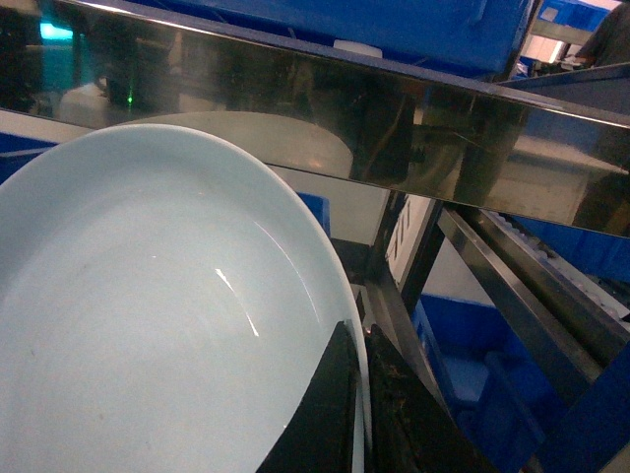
**Question:** depth from camera for the pale sky-blue round plastic tray at (148,325)
A rough figure will do.
**Answer:** 13 cm

**Question:** Range to the spot at (418,254)? A rough figure will do.
**Answer:** 95 cm

**Question:** I'd like the distance from the camera to the spot at (194,279). A rough figure will do.
**Answer:** 13 cm

